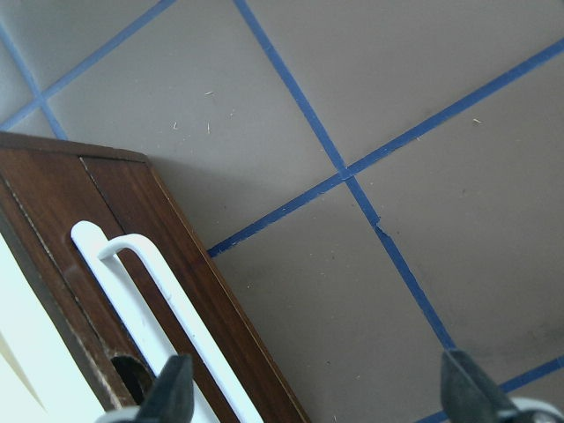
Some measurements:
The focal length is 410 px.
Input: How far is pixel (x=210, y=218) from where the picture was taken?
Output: Roughly 41.6 cm.
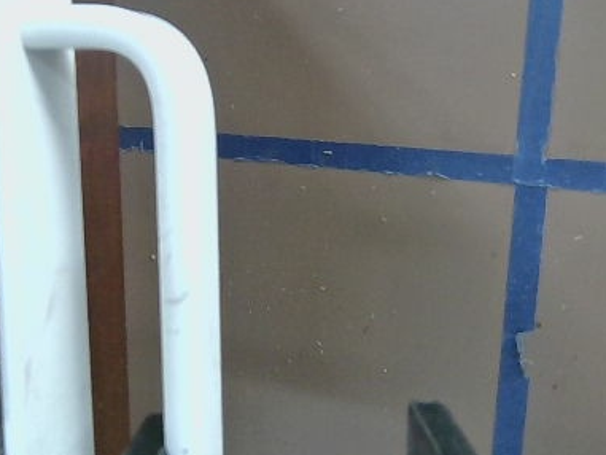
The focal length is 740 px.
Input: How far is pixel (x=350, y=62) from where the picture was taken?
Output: Roughly 26.3 cm.
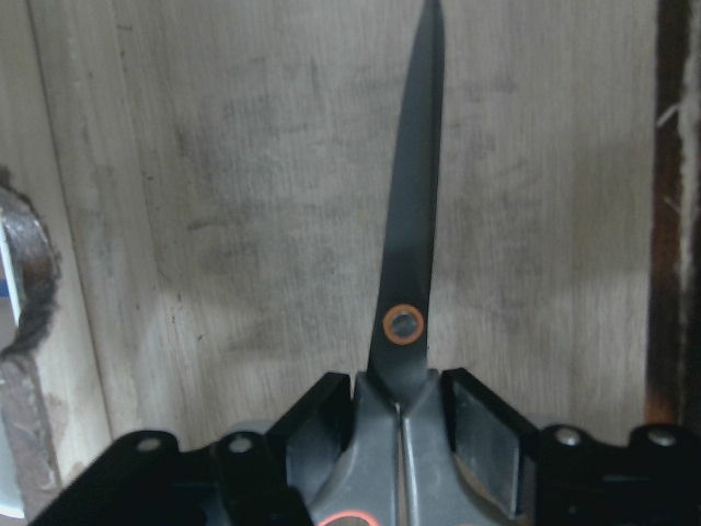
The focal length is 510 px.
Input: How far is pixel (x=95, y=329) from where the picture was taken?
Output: Roughly 15.0 cm.
